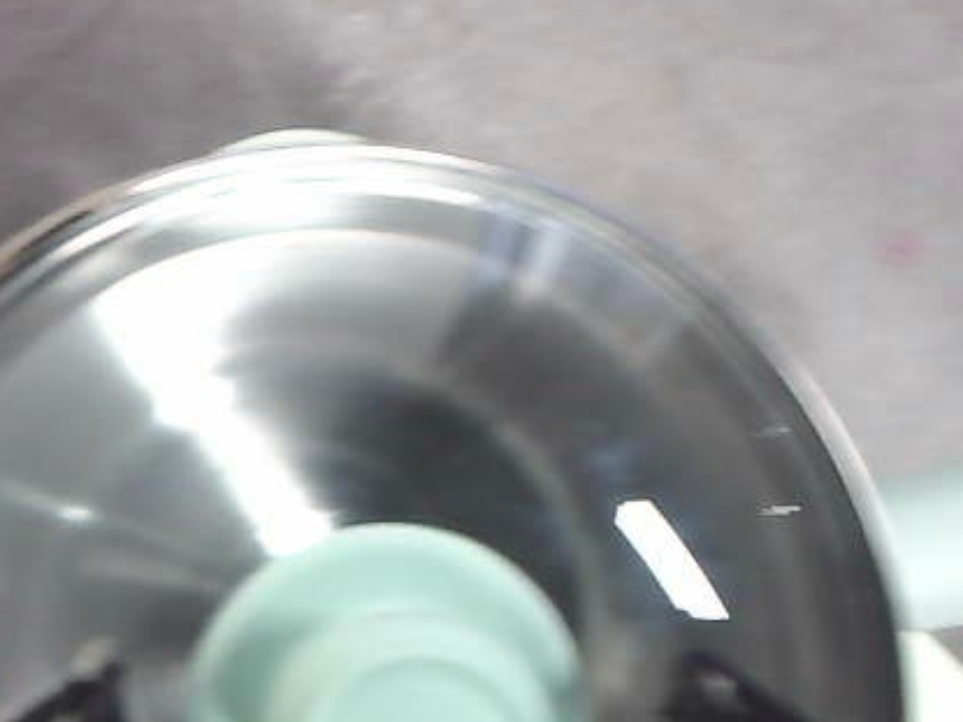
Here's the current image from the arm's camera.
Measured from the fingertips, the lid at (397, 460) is 4.0 cm away.
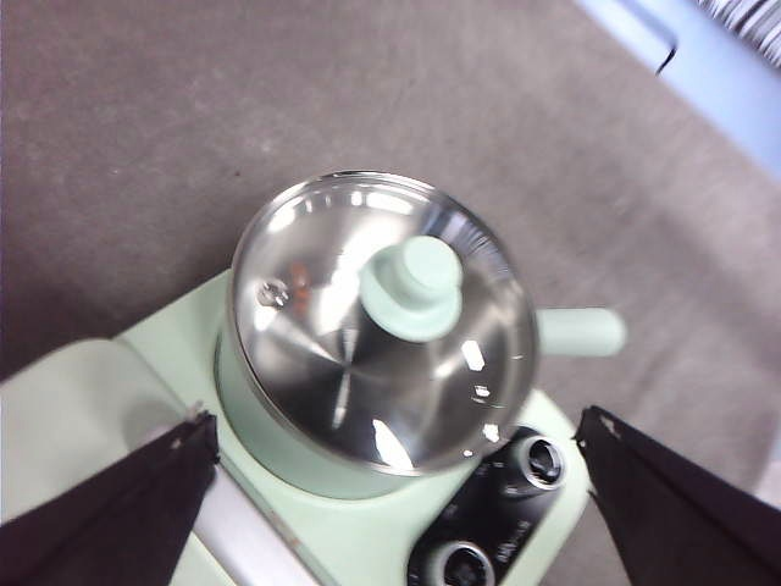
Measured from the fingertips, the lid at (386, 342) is 12.9 cm away.
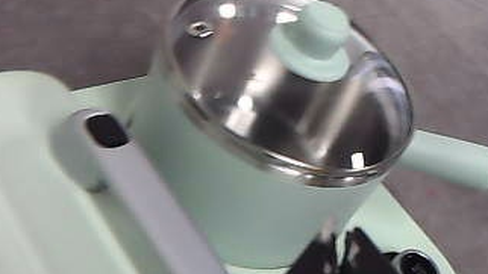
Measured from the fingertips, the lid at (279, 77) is 26.2 cm away.
